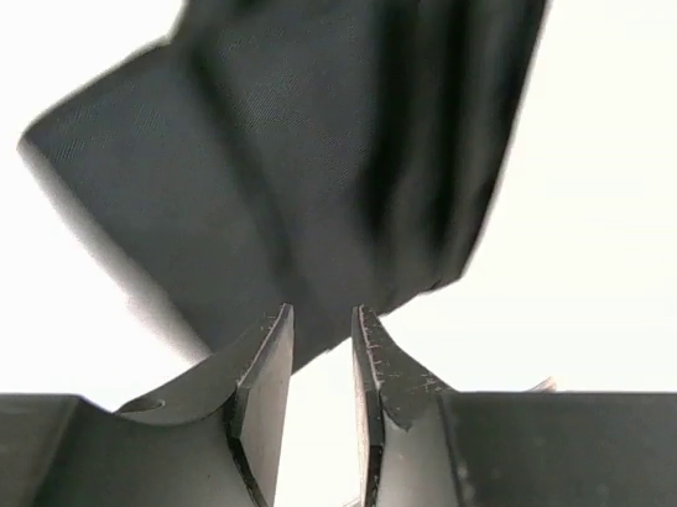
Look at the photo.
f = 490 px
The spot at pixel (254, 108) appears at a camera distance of 218 millimeters.
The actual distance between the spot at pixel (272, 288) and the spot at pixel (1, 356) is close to 126 millimeters.
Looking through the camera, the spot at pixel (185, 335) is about 241 millimeters away.
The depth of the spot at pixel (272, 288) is 266 millimeters.
